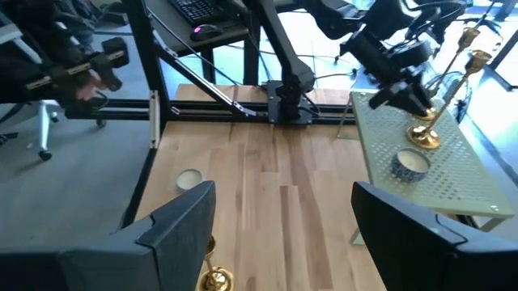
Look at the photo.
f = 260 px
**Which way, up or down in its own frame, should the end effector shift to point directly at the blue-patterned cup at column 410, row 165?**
Down

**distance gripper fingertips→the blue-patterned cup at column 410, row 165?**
Approximately 43.6 cm

